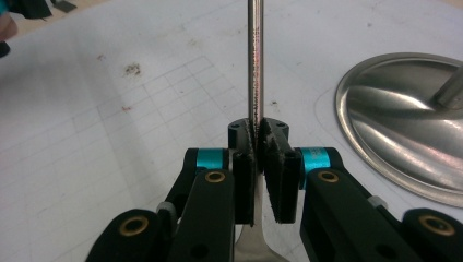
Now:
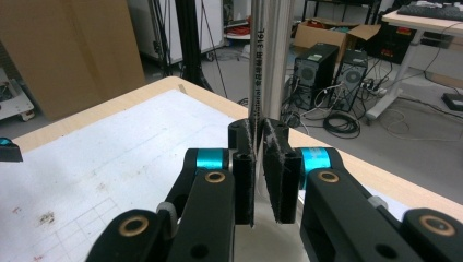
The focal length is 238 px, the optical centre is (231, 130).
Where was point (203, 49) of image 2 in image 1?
out of view
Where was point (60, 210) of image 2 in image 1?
[146, 63]
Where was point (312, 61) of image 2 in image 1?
out of view
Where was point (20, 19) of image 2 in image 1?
out of view
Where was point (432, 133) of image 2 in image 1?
out of view
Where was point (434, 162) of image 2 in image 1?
out of view
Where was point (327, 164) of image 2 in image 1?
on the gripper
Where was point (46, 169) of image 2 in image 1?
[128, 20]
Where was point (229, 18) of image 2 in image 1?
out of view
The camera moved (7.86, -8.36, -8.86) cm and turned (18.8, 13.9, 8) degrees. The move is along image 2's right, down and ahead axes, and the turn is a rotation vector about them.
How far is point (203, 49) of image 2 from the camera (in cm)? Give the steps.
Match in image 1: out of view, so can't triangulate
Estimated depth ≈ 232.3 cm
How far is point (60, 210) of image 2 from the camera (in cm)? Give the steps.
Match in image 1: (146, 63)
Lens distortion: small
Corrected for the turn = (146, 63) rotated by (-18.8, -13.9, -8) degrees = (73, 157)
Shift in y = 157 - 210 = -53 px
Pixels from centre = 157 - 130 = 27 px
Depth = (focal length * move down - pixels from centre * move ahead) / shift = (238 * (-8.36) - 27 * (-8.86)) / (-53) = (-1989.68 - (-239.22)) / (-53) = -1750.46 / (-53) = 33.0 cm
